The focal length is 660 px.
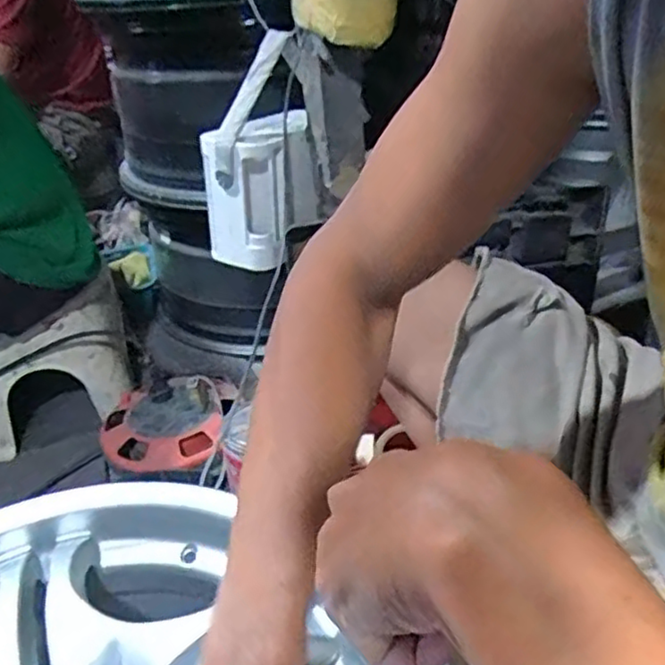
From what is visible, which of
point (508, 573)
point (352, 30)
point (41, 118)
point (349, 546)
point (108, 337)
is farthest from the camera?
point (41, 118)

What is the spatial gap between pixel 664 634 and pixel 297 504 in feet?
0.821

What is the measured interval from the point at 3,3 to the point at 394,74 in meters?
0.862

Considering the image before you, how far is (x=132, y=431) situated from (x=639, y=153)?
2.472 feet

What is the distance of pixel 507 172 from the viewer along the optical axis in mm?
318

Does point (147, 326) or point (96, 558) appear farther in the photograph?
point (147, 326)

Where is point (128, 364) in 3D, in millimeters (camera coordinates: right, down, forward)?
(-306, 48, 996)

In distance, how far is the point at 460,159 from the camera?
0.322 m

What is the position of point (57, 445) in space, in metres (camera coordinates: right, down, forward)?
(-0.394, 0.162, 0.953)

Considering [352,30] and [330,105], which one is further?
[330,105]

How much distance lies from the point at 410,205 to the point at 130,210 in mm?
1147

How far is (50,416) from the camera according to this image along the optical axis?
3.317ft

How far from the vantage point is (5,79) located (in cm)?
122.7

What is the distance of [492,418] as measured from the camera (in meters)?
0.524

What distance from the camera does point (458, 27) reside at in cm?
30.3

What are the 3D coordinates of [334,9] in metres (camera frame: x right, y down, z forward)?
(0.002, -0.316, 0.650)

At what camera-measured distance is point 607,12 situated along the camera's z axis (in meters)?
0.234

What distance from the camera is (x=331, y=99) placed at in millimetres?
729

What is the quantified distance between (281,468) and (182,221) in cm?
78.8

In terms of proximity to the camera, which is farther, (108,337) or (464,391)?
(108,337)

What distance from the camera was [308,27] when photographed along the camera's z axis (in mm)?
682

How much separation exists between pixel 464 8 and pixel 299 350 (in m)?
0.198

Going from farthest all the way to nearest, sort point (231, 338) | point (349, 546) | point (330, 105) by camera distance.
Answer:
point (231, 338) > point (330, 105) > point (349, 546)
